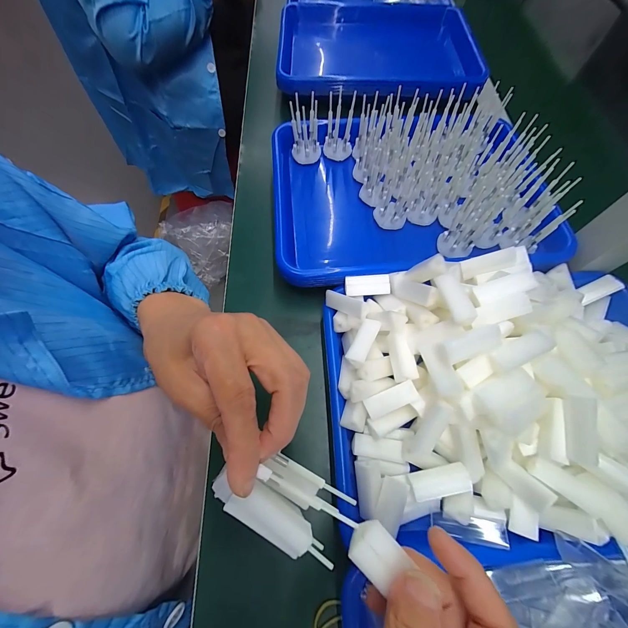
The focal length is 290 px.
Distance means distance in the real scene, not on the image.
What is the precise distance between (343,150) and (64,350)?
38.1cm

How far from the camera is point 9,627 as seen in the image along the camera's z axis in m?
0.140

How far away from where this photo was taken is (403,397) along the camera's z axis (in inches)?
9.81

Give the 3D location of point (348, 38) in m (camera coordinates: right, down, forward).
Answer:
(0.068, -0.547, 0.580)

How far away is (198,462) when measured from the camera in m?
0.303

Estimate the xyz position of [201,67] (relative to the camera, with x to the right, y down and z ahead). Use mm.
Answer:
(-286, -627, 743)

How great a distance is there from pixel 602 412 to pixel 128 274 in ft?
1.247

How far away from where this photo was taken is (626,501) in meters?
0.210

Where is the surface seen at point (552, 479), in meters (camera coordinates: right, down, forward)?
(0.179, 0.125, 0.220)

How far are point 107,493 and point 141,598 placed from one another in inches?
3.75

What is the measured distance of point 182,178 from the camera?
3.383ft

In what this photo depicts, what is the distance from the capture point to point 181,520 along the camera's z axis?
0.890 ft

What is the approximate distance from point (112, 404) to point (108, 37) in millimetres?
822

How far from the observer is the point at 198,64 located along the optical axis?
73.9 centimetres

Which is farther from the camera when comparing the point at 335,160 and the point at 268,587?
the point at 335,160

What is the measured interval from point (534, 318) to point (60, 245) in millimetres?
389

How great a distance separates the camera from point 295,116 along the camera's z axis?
363 millimetres

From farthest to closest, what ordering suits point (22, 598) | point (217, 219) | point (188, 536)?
1. point (217, 219)
2. point (188, 536)
3. point (22, 598)

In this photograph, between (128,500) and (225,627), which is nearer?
(128,500)

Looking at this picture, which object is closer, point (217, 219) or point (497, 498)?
point (497, 498)

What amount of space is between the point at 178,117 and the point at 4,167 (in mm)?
744

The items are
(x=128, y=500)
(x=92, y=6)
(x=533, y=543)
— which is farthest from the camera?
(x=92, y=6)

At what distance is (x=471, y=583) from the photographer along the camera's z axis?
0.138 metres
